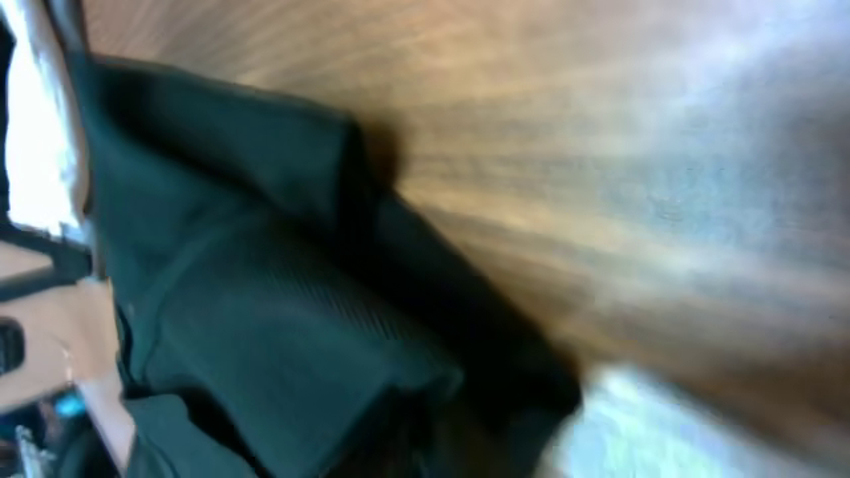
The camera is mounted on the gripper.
1. For alignment with the fabric at (311, 323), how should the TCP move across and up or down in its own frame?
2.8 centimetres to the left and 0.6 centimetres up, roughly.
2. Give the lateral move that would center the gripper on the white garment at (45, 140).
About 30.9 centimetres to the left.
3. What advance is still needed to bring the fingertips level with the fabric at (311, 323)?
Something like 1.8 centimetres.
4. Give the depth of the white garment at (45, 140) relative to the camera.
About 34.9 centimetres from the camera.
